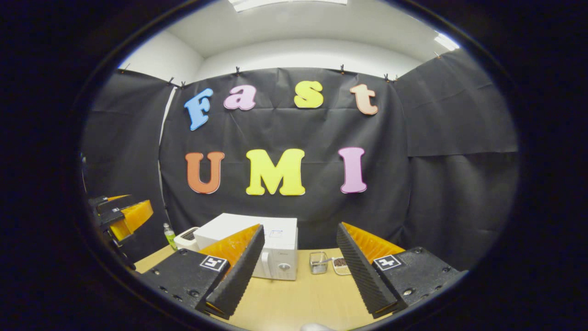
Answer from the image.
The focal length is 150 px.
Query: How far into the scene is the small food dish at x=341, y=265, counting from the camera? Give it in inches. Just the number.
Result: 21.5
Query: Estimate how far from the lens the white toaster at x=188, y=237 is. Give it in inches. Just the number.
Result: 19.4
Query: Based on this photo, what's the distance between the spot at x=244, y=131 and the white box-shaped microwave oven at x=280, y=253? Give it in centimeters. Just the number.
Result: 81.9
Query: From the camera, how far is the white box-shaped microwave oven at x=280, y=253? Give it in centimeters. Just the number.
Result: 43.2
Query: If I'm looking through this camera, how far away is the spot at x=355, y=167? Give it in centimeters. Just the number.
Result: 90.1
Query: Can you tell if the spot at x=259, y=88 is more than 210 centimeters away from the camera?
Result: No
